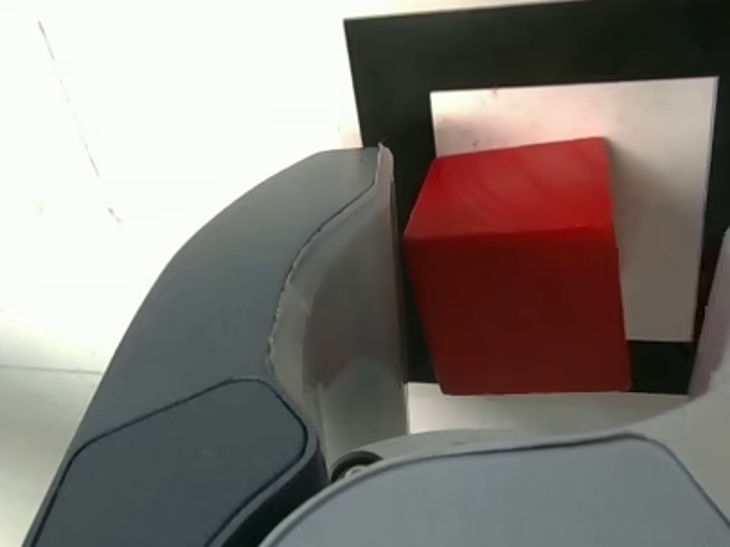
What distance separates the red cube @ x=520, y=265 from the spot at x=657, y=186?
5.4 centimeters.
Depth check: which is nearer the camera, the red cube @ x=520, y=265 or the spot at x=187, y=67?
The red cube @ x=520, y=265.
which of the spot at x=0, y=312 and the spot at x=15, y=450 does the camera see from farther away
The spot at x=15, y=450.
Estimate how far the spot at x=520, y=146 lies from the spot at x=187, y=67 in the physical scene.
8.3 centimeters.
the depth at the spot at x=657, y=186?
15.9 centimeters.
